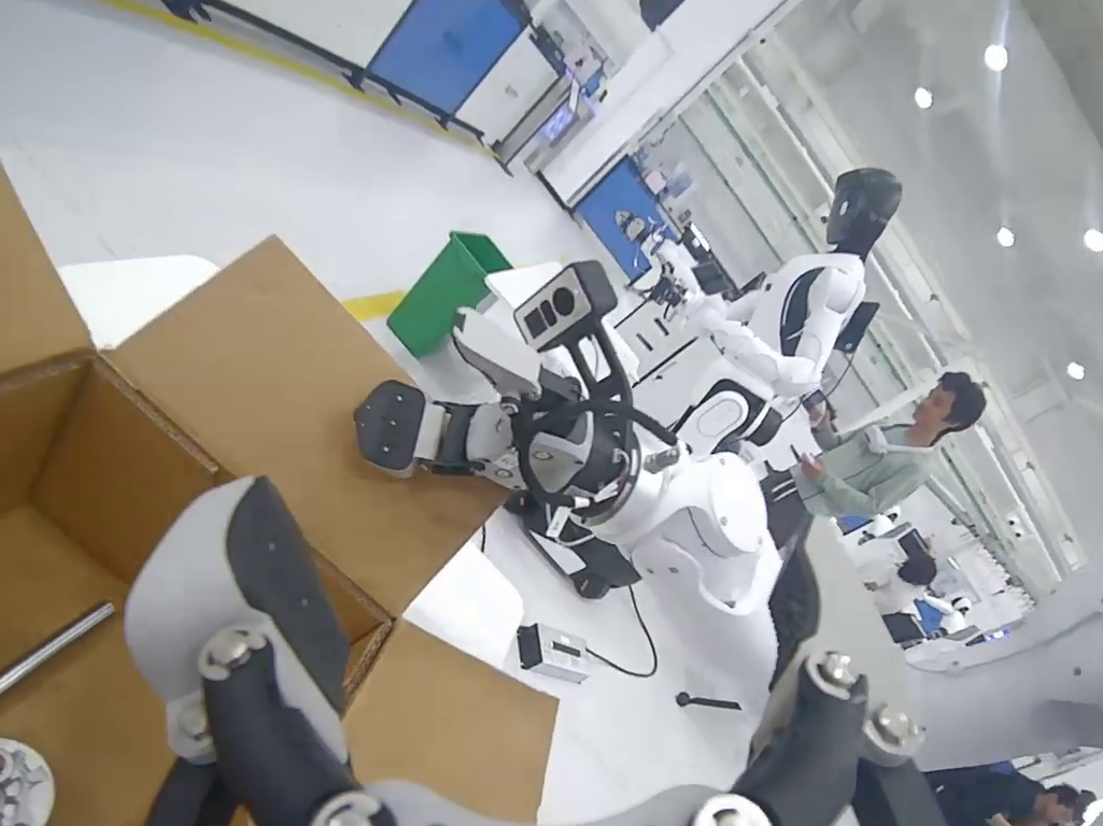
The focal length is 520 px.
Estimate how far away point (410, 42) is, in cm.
317.5
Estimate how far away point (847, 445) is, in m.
2.288
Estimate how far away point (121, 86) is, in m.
1.661
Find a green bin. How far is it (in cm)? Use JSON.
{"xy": [453, 284], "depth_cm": 185.0}
